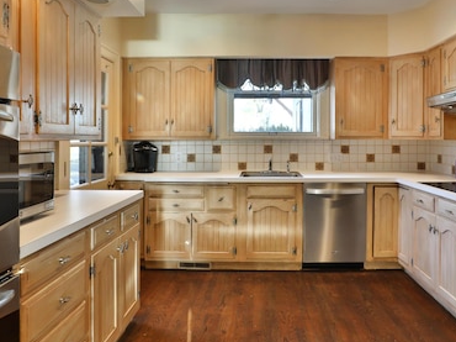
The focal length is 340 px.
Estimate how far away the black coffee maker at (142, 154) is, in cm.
363.1
